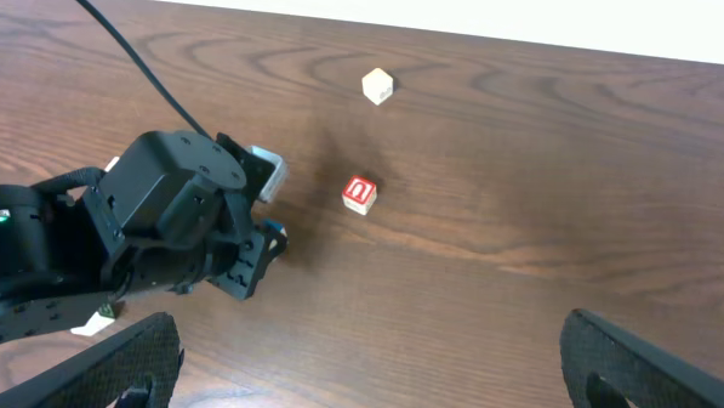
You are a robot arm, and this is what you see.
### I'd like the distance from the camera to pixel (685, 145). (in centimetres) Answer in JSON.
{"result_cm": 49}

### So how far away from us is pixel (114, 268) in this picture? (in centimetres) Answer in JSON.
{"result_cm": 24}

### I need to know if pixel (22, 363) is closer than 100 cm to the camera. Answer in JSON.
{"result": true}

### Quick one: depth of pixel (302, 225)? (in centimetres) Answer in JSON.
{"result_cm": 48}

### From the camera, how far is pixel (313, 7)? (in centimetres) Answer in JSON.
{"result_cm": 62}

